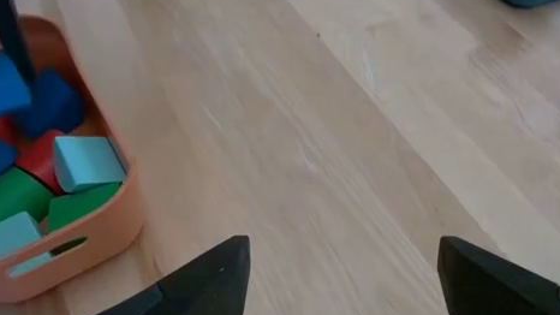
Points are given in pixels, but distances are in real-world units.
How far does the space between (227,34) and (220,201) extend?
0.16 meters

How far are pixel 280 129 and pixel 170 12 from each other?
0.530ft

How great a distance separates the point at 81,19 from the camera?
1.128ft

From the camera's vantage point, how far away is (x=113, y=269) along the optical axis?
8.52 inches

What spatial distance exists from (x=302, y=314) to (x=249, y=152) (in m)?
0.11

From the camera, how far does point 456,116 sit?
11.72 inches

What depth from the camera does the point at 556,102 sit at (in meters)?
0.31

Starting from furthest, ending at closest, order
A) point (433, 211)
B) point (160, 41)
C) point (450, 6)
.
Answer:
1. point (450, 6)
2. point (160, 41)
3. point (433, 211)

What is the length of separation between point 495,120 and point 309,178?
16.1 cm

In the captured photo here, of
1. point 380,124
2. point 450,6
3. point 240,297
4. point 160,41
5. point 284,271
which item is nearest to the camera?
point 240,297

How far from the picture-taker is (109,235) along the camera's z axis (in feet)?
0.60

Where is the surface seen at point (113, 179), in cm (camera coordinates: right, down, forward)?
(-9.2, 1.3, 22.3)

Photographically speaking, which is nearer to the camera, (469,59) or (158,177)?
(158,177)

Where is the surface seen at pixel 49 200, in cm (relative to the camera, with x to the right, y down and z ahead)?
(-12.9, 2.4, 22.8)

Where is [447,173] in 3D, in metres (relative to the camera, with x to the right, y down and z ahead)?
(0.117, 0.011, 0.264)

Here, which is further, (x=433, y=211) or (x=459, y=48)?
(x=459, y=48)

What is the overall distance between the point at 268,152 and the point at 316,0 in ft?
0.61

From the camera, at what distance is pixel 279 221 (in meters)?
0.24

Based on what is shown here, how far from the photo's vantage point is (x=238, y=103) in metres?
0.29

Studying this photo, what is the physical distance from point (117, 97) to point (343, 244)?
19.2 centimetres

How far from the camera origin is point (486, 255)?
8.7cm

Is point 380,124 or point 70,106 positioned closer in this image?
point 70,106

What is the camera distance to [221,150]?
268 millimetres
